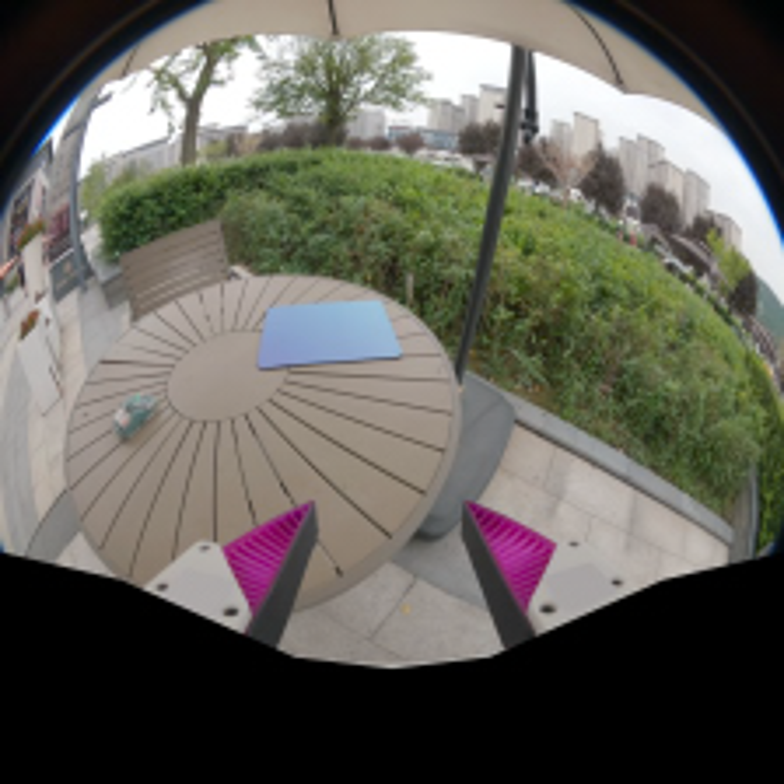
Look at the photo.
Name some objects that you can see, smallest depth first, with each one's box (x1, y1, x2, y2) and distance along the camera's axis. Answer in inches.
1. blue rectangular mat: [259, 301, 402, 368]; 23.3 in
2. black umbrella pole: [455, 46, 525, 382]; 27.1 in
3. brown wooden chair: [119, 220, 234, 322]; 36.6 in
4. gray umbrella base: [416, 374, 514, 539]; 52.6 in

